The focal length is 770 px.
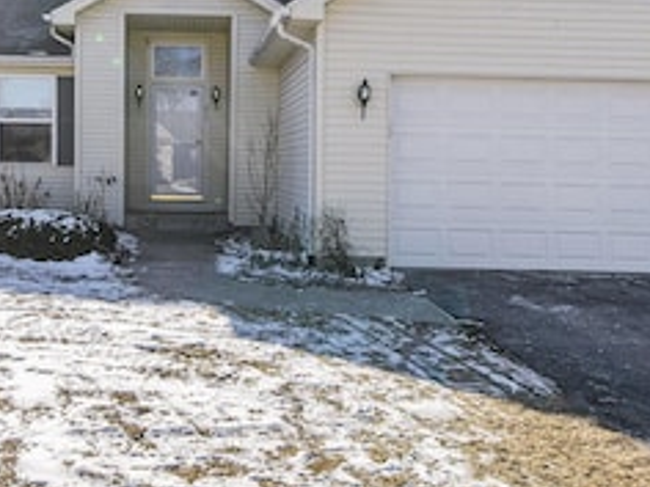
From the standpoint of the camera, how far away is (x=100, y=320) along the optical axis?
6.37 m

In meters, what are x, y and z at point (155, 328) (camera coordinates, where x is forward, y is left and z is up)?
(6.19, 1.39, -0.67)

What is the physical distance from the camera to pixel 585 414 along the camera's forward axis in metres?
5.02

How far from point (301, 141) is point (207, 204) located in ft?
11.2

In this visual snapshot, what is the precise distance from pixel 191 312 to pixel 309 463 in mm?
3265

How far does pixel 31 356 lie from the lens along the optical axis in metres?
5.22

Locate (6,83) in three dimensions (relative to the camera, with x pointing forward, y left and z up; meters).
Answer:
(11.68, 5.19, 2.58)

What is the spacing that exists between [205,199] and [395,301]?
612 cm

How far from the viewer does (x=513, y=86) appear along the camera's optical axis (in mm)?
9428

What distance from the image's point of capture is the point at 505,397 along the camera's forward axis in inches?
204

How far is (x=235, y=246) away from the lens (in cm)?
1088

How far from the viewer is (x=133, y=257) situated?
9986 mm

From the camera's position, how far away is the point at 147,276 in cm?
862

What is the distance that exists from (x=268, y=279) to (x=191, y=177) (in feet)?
16.6

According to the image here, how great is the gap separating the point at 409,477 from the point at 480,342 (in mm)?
2853

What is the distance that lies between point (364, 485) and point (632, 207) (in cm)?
713

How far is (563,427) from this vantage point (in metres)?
4.71

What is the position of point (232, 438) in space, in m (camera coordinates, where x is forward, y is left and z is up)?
(4.04, 0.50, -0.97)
